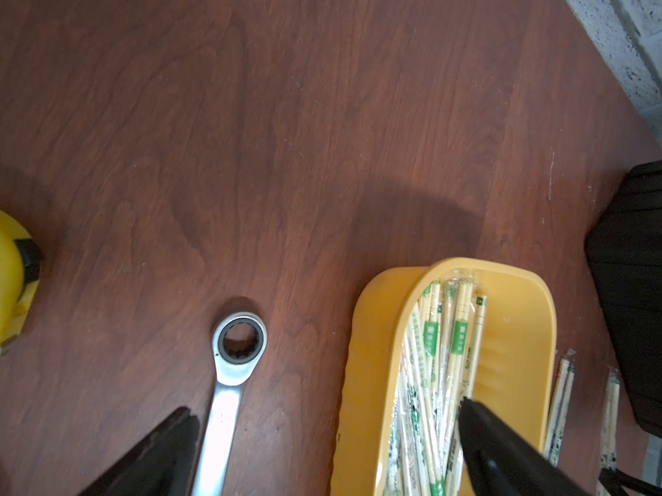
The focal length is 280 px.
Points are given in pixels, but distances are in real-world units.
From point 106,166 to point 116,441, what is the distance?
13.1 centimetres

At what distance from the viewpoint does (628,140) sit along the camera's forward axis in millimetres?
404

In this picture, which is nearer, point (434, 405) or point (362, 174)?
point (362, 174)

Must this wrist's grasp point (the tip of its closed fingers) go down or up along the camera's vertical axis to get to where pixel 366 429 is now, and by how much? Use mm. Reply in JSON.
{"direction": "down", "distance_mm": 52}

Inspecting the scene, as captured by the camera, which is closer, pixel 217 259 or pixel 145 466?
pixel 145 466

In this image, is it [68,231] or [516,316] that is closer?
[68,231]

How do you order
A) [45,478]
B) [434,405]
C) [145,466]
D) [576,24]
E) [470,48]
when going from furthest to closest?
1. [576,24]
2. [470,48]
3. [434,405]
4. [45,478]
5. [145,466]

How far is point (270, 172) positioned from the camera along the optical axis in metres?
0.17

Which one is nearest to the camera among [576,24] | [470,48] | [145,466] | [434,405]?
[145,466]

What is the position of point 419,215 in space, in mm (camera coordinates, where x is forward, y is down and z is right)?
(229, -25, 73)

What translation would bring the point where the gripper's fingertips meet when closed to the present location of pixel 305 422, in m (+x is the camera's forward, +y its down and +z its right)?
(0.095, 0.061, -0.018)

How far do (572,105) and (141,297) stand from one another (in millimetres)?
470

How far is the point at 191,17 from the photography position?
0.15 metres

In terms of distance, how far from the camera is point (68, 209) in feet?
0.43

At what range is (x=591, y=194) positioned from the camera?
0.36 metres

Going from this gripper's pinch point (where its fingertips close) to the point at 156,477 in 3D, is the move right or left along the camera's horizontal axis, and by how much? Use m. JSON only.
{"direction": "left", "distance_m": 0.046}

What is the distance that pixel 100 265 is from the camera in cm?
13.7

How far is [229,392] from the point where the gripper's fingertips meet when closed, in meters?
0.10

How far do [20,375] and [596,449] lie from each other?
0.63 m

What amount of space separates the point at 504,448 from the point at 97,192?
0.611 feet

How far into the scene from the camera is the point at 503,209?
0.919ft

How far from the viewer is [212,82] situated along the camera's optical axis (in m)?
0.16

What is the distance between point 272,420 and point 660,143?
729 millimetres

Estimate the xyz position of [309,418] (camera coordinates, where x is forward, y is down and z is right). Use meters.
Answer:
(0.191, 0.110, -0.015)

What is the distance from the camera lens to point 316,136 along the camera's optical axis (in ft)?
0.61

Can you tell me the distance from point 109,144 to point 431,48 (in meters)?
0.24

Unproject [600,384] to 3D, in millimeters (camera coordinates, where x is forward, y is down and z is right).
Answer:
(393, 184, 387)
